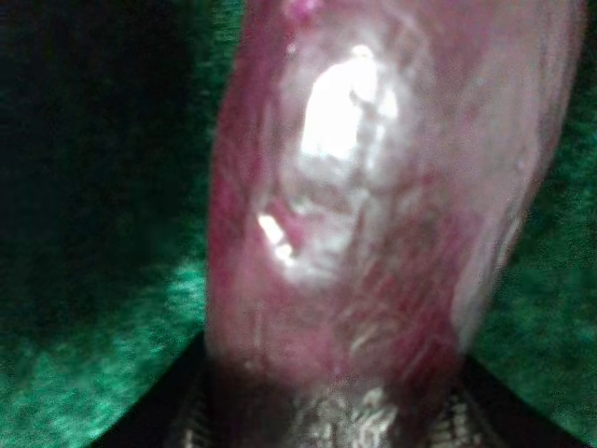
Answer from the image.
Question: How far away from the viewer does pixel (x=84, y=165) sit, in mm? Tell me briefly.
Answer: Somewhere near 107 mm.

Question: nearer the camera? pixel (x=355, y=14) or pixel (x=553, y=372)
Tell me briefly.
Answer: Pixel (x=355, y=14) is in front.

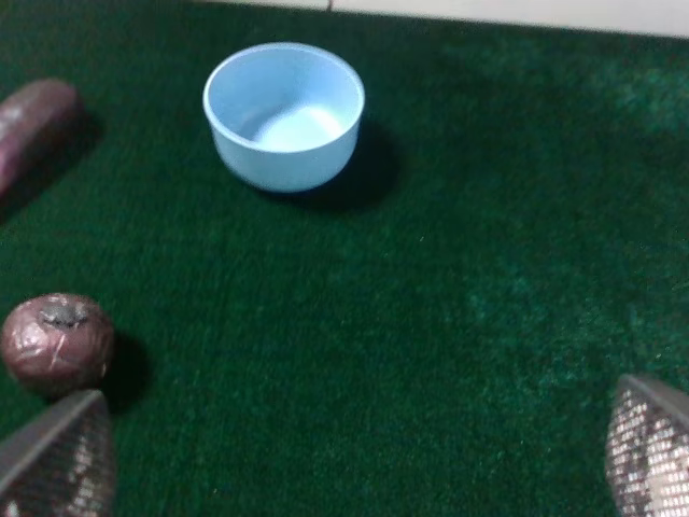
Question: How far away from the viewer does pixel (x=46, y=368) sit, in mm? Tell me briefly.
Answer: Somewhere near 359 mm.

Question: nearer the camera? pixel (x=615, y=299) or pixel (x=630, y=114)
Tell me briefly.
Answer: Pixel (x=615, y=299) is in front.

